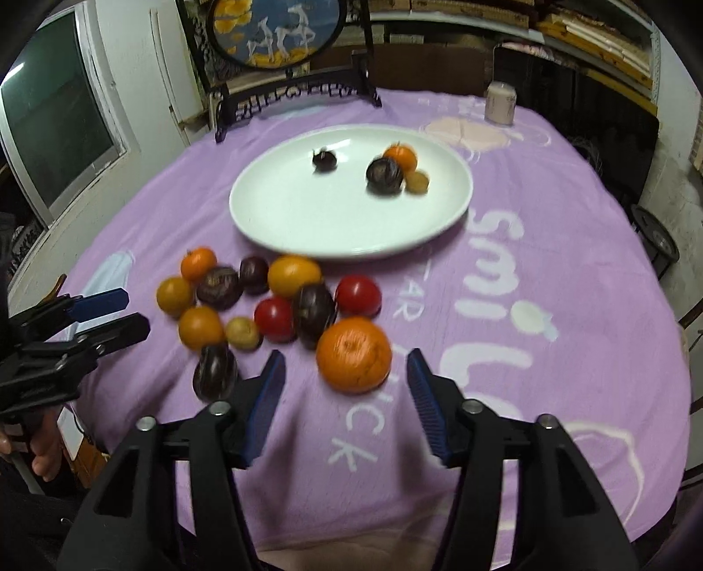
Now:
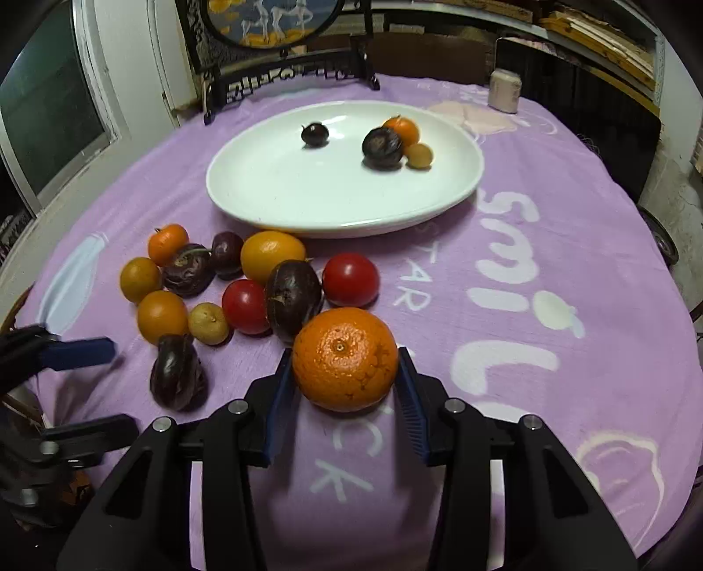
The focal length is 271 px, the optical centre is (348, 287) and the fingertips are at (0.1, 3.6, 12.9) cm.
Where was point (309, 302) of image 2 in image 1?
[327, 315]
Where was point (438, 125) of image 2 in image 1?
[434, 150]
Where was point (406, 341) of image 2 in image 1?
[403, 344]
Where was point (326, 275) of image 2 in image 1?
[338, 292]
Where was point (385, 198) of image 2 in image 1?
[387, 223]
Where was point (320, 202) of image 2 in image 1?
[331, 227]
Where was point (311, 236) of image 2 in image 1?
[325, 259]
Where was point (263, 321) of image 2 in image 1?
[289, 330]
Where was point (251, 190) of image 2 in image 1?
[270, 216]
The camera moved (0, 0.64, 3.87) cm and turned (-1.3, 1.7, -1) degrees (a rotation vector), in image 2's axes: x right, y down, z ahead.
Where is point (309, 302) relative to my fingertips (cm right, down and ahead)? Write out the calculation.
Match in image 1: (327, 315)
Lens distortion: too large to triangulate
Depth by eye ≈ 12.6 cm
Right of the camera = (x - centre x) × depth / focal length = (309 - 348) × 12.6 / 271 = -1.8 cm
Down from the camera = (y - centre y) × depth / focal length = (302 - 287) × 12.6 / 271 = 0.7 cm
From the fingertips = (right, down, depth) - fingertips = (-1.8, 0.7, 12.6) - (0.1, 3.6, 12.9) = (-1.9, -2.9, -0.3) cm
Between the fingers? no
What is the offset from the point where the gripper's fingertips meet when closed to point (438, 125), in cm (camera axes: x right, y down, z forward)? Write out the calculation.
Match in image 1: (434, 150)
Lens distortion: too large to triangulate
Depth by eye ≈ 25.1 cm
Right of the camera ≈ 10.1 cm
Down from the camera ≈ -18.0 cm
From the fingertips = (right, down, depth) - fingertips = (10.1, -18.0, 25.1) - (0.1, 3.6, 12.9) = (10.0, -21.6, 12.2) cm
Between the fingers? no
